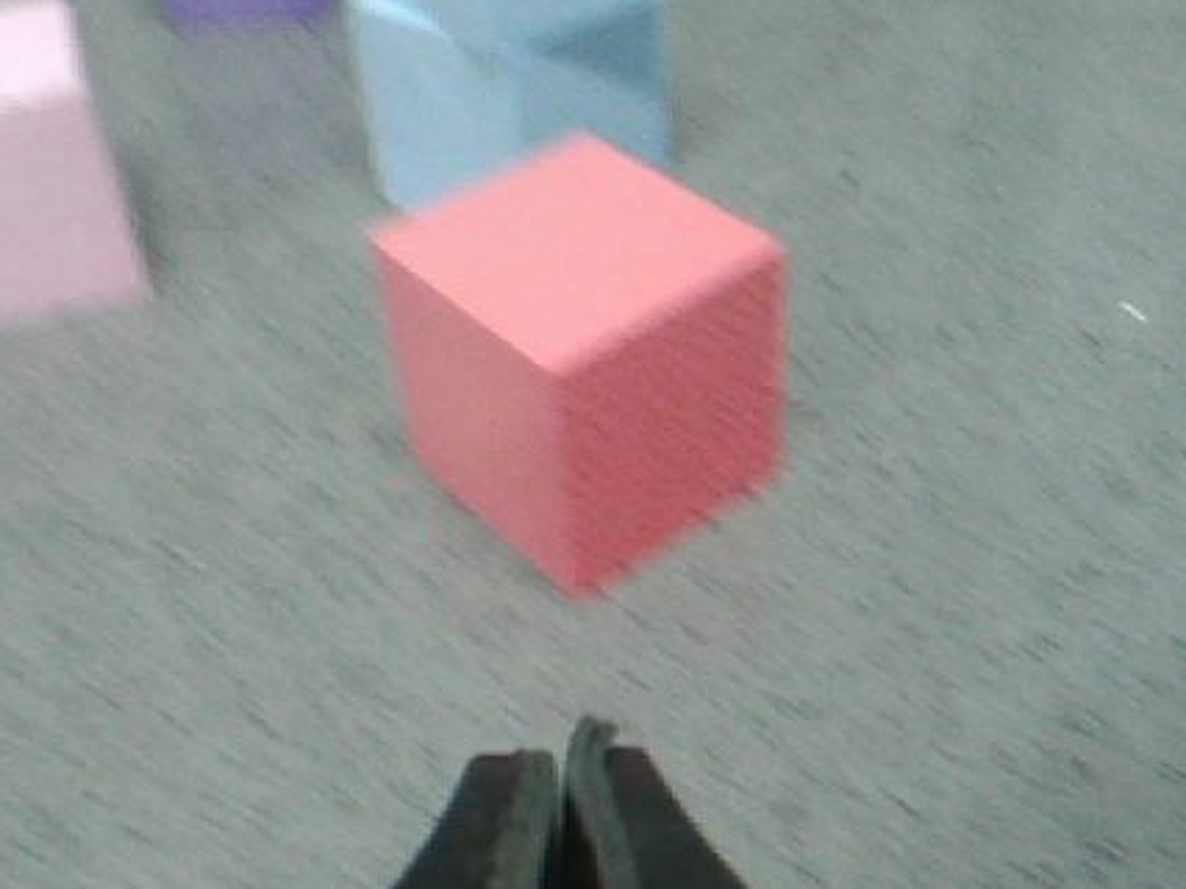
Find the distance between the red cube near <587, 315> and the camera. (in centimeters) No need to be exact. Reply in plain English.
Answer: The red cube near <587, 315> sits 26cm from the camera.
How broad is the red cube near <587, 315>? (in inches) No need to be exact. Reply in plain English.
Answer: Measured across, the red cube near <587, 315> comes to 4in.
